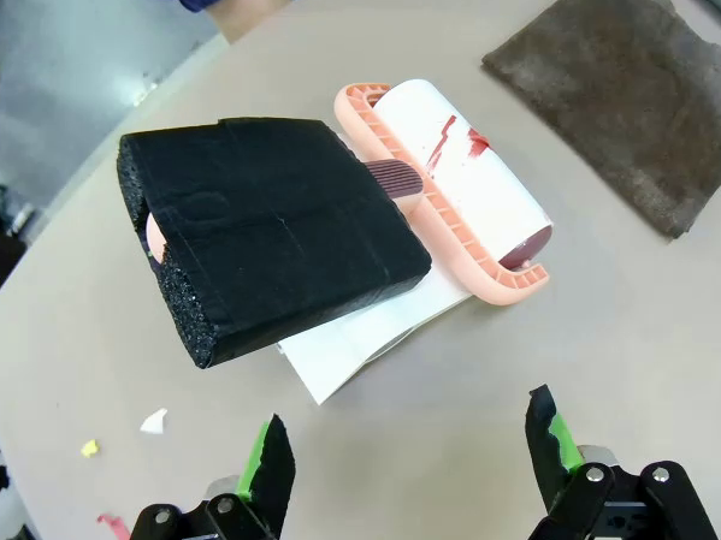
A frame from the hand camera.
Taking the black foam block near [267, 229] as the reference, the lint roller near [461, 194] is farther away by 65 mm.
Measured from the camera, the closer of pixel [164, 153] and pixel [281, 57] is pixel [164, 153].
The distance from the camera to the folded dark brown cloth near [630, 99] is 225 mm.
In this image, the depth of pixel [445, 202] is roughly 188 mm.
